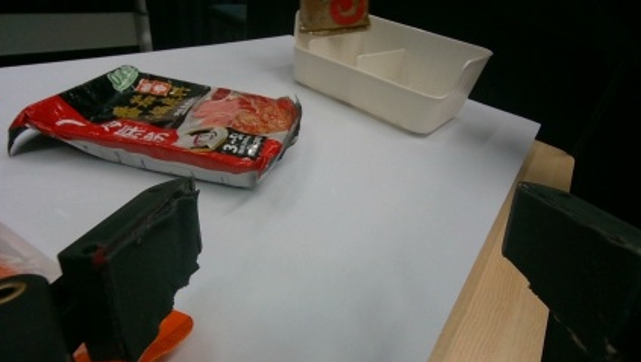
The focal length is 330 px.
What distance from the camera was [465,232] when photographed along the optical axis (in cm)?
26.1

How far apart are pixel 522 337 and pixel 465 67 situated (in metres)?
0.261

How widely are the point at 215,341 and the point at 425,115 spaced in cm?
30.9

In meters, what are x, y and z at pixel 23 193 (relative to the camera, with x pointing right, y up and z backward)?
(-0.198, -0.008, -0.218)

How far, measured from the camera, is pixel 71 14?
4.602 feet

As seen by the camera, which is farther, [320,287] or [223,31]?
[223,31]

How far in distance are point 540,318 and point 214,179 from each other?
9.91 inches

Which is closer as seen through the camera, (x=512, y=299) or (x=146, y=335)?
(x=146, y=335)

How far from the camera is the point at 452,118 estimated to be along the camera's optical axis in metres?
0.436

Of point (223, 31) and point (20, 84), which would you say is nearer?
point (20, 84)

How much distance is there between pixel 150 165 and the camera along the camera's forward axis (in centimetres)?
24.8

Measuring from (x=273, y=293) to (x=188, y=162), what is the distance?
0.115m

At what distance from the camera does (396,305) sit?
0.638 ft

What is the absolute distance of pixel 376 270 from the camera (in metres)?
0.214

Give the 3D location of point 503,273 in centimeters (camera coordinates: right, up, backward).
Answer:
(14.4, -7.3, -25.7)

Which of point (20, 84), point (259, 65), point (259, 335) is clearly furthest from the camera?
point (259, 65)

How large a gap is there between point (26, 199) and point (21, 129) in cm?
6.7

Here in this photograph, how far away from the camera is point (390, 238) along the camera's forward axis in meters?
0.241

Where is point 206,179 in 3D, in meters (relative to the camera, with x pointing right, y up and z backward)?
(-0.086, 0.001, -0.248)

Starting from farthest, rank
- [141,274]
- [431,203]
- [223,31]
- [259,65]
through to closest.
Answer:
1. [223,31]
2. [259,65]
3. [431,203]
4. [141,274]

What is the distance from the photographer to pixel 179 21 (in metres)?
2.197

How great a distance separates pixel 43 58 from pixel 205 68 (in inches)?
58.79

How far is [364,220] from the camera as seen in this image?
25.2 centimetres
